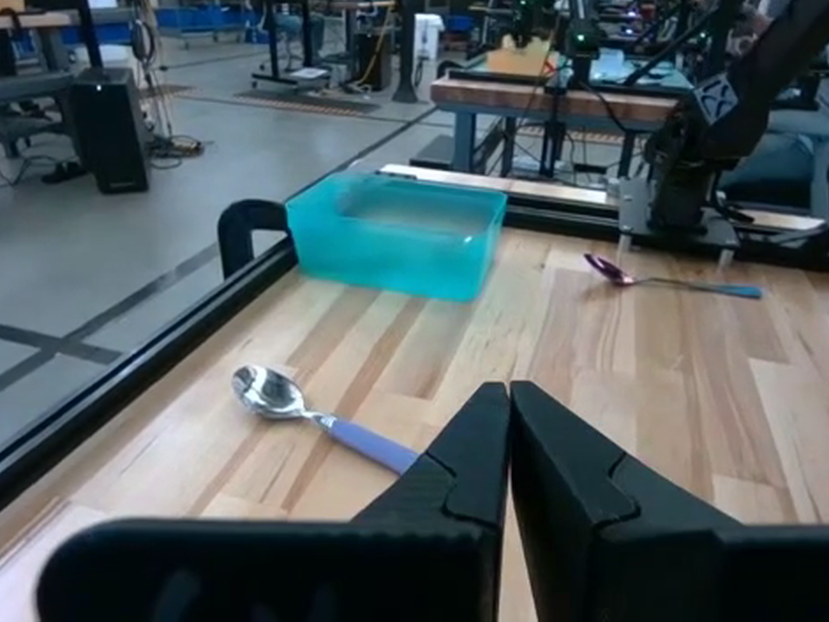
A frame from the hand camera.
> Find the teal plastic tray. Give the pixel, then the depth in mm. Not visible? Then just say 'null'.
(395, 231), 496 mm
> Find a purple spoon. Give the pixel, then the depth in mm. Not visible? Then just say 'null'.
(669, 279), 573 mm
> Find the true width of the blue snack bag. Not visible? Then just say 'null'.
null
